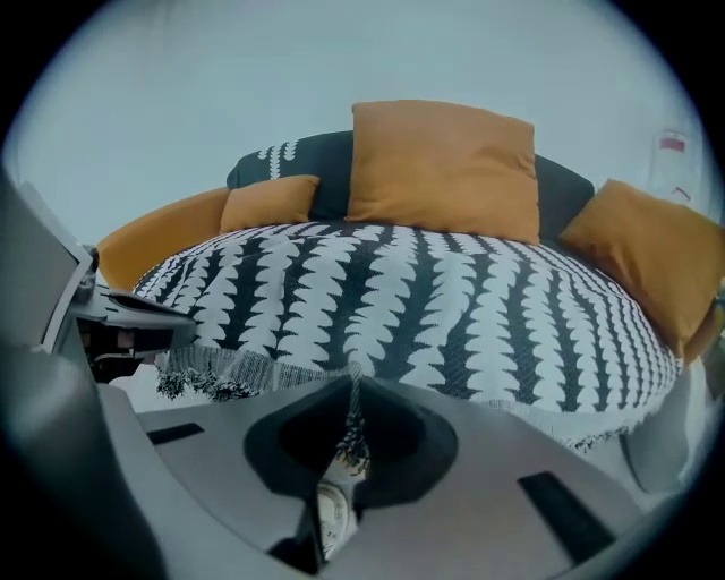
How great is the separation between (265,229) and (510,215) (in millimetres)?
598

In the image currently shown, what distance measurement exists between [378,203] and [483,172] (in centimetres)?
24.2

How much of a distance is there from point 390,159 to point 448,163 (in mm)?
127

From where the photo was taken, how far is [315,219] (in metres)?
0.527

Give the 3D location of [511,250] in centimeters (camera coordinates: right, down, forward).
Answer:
(26.3, -7.0, 23.8)

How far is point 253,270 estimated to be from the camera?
0.154 meters

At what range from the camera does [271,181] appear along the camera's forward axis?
447 mm

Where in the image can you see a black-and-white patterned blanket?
(431, 306)

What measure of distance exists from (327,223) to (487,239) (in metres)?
0.376

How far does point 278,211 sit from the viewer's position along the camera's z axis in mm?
434

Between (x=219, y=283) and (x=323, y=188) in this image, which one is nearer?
(x=219, y=283)

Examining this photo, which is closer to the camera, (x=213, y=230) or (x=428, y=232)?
(x=428, y=232)

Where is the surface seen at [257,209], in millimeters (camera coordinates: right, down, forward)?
(-312, -247, 441)

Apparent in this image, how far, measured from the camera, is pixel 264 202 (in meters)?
0.435

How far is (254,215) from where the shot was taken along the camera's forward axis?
1.471ft

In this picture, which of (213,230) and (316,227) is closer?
(316,227)

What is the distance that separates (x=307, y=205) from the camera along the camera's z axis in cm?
46.4

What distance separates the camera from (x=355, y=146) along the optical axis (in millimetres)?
363
